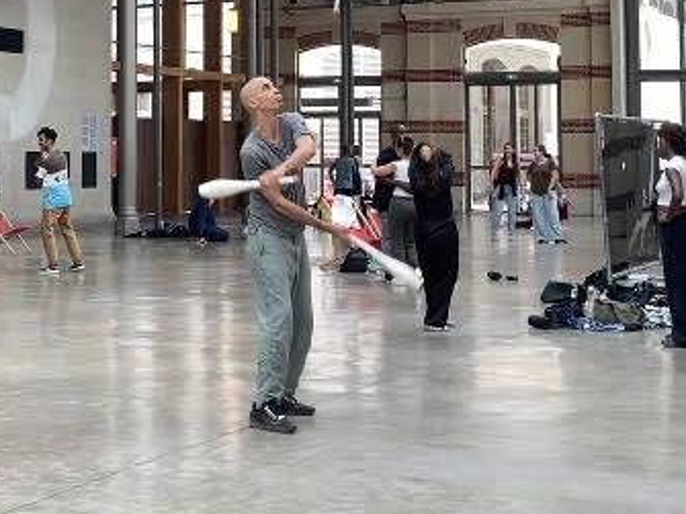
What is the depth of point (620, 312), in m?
10.445
